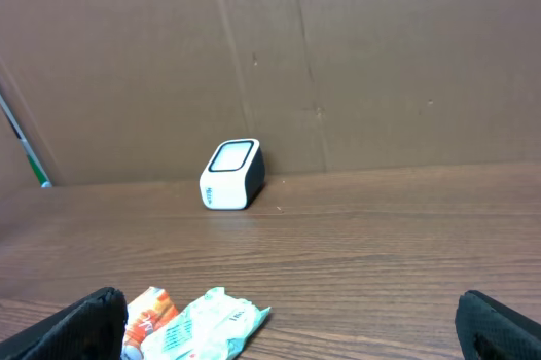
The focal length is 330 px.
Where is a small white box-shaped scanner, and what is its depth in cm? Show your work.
Position in the image: (231, 181)
Edge pixels: (202, 174), (264, 174)
Apparent span = 264 − 202 = 62 px
Actual span ≈ 11.3 cm
Depth = focal length × actual span / apparent span = 330 × 11.3 / 62 = 60.1 cm
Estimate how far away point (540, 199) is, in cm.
44.4
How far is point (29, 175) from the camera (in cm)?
102.0
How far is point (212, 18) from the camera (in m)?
0.601
